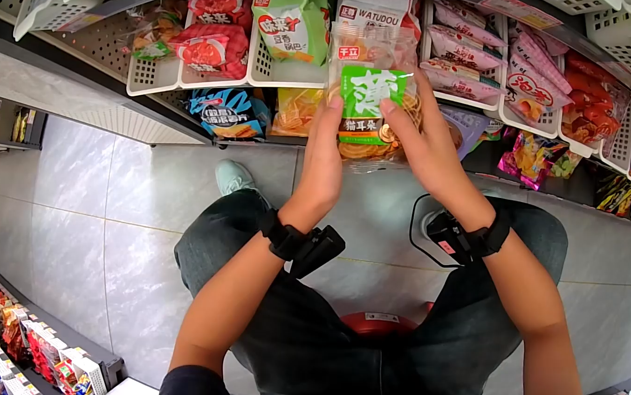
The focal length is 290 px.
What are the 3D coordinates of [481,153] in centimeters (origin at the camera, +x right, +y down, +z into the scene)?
(45.2, -13.4, 69.1)

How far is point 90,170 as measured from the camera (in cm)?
100.5

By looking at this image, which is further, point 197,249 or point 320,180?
point 197,249

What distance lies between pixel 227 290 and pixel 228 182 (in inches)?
22.78

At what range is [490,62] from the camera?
312mm

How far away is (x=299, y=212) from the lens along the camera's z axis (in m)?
0.28

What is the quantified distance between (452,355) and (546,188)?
0.63 m

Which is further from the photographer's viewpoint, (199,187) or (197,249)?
(199,187)

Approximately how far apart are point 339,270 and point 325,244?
58.4 cm

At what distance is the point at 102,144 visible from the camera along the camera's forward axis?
99.7 cm

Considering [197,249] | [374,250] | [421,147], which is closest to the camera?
[421,147]

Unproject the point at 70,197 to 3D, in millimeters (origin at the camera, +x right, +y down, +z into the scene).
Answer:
(-1203, -51, 1017)

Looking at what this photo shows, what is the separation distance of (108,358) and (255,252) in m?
1.26

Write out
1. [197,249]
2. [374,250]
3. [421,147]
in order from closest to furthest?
[421,147]
[197,249]
[374,250]

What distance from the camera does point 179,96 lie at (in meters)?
0.60

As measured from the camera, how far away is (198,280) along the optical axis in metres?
0.34

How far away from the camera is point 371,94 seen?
0.26 metres

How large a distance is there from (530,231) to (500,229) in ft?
0.40

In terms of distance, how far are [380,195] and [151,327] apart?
3.355 ft

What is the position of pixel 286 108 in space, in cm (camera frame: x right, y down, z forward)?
(-7.1, -21.3, 66.4)

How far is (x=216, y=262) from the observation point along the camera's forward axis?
344mm

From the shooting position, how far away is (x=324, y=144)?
0.839ft
